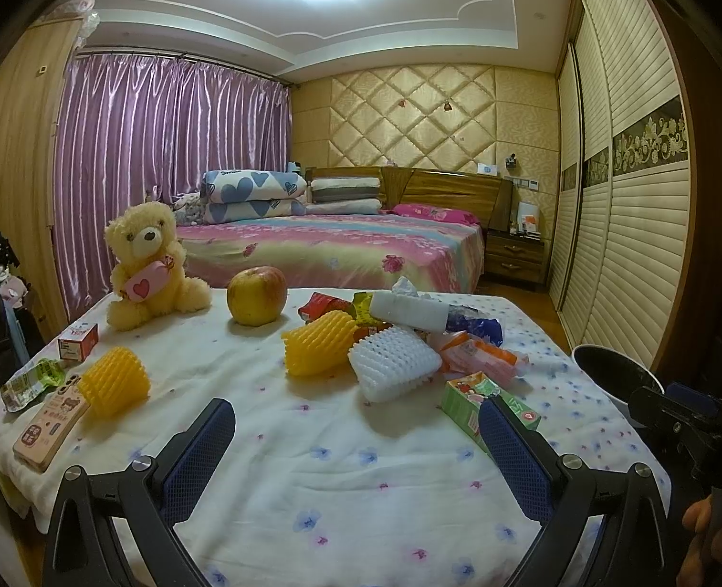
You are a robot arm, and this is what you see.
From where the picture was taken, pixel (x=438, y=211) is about 2.21 meters away.
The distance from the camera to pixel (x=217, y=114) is 2.28 meters.
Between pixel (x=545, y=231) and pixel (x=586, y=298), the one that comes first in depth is pixel (x=586, y=298).
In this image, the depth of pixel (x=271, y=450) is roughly 0.21 meters.
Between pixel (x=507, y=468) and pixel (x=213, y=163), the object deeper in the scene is pixel (x=213, y=163).
